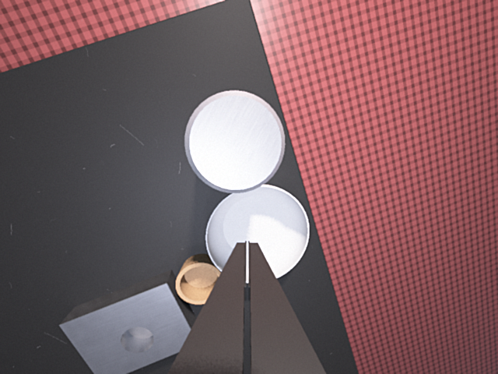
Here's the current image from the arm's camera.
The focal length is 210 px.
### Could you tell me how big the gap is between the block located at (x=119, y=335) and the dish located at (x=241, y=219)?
6 cm

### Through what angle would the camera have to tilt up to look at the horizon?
75 degrees

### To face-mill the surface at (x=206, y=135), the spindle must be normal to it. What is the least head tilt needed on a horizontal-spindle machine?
90 degrees

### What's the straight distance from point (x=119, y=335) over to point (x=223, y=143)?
28 cm

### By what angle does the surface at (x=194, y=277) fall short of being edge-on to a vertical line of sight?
90 degrees

